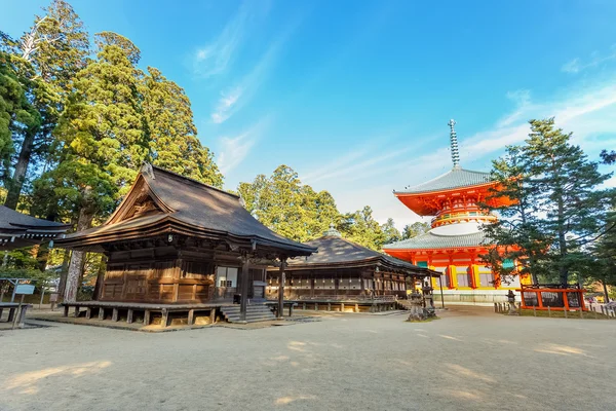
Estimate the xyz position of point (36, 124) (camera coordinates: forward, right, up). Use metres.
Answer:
(21.56, -18.94, 5.62)

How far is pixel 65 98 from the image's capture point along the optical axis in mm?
22406

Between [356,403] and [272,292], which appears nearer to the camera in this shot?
[356,403]

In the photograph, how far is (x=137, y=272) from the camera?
13023mm

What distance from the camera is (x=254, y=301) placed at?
14.5m

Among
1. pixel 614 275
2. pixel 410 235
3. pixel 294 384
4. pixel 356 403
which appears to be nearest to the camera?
pixel 356 403

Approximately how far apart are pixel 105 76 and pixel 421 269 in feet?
85.8

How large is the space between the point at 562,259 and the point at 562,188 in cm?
463

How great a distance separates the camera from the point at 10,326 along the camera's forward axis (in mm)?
9898

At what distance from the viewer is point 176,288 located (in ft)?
37.8

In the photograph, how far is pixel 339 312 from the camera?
19031mm

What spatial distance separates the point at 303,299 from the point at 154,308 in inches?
493

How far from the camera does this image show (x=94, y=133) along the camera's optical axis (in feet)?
61.7

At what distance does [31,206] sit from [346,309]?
23.8 m

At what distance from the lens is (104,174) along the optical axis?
57.6 ft

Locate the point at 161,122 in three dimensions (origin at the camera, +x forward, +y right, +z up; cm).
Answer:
(2347, -1111, 628)

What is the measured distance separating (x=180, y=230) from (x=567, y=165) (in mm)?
21684

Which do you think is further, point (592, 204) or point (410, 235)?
point (410, 235)

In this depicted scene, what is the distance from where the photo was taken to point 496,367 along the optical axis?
5.39 meters

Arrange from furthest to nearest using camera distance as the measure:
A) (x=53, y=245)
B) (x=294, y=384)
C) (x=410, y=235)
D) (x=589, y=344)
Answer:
1. (x=410, y=235)
2. (x=53, y=245)
3. (x=589, y=344)
4. (x=294, y=384)

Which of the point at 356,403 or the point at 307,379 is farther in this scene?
the point at 307,379

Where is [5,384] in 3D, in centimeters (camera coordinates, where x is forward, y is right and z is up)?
(420, -411, -244)

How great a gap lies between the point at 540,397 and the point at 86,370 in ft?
21.6
